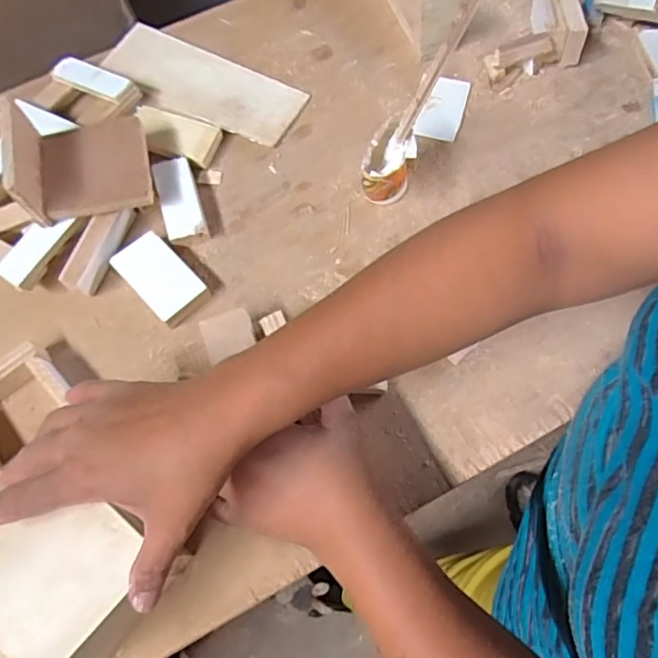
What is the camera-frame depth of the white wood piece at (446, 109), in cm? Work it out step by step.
Opposite edges: (452, 77), (433, 141)
True span across the view ~ 6.2 cm
Span in the image = sqrt((452 - 433)**2 + (141 - 77)**2) = 67 px
Focal length ~ 590 px
Distance = focal length * true span / span in the image = 590 * 6.2 / 67 = 54.6 cm
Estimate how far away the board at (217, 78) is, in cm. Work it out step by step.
Opposite edges: (113, 48), (292, 124)
True span across the view ~ 18.9 cm
Span in the image = sqrt((292 - 113)**2 + (124 - 48)**2) = 194 px
Distance = focal length * true span / span in the image = 590 * 18.9 / 194 = 57.5 cm
